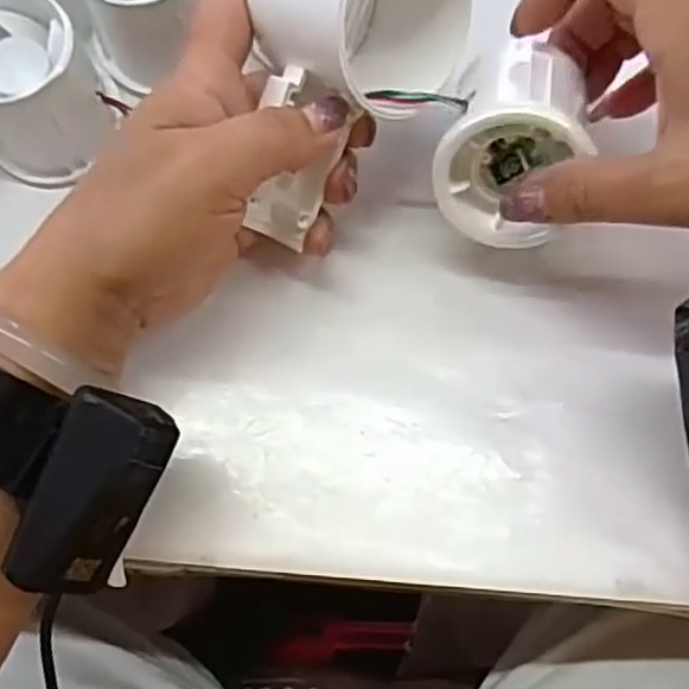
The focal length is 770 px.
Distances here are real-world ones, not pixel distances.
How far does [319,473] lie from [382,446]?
0.028m

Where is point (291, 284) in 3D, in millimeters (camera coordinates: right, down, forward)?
(-21, -21, 333)

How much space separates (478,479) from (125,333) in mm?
145

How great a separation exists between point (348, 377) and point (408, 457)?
0.135 feet

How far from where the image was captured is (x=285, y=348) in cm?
32.4

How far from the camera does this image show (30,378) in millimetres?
262

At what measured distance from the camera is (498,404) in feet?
1.034

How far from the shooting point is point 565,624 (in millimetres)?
434

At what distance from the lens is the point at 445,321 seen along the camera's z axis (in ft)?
1.072

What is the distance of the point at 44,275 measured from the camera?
0.256 meters

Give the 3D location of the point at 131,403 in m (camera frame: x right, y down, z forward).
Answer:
(-0.068, 0.022, 0.253)

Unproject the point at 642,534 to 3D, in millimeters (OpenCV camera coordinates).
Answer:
(120, 78, 295)

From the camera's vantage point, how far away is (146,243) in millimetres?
254

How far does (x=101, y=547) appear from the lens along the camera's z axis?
0.824 ft

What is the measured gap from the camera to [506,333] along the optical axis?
12.76 inches
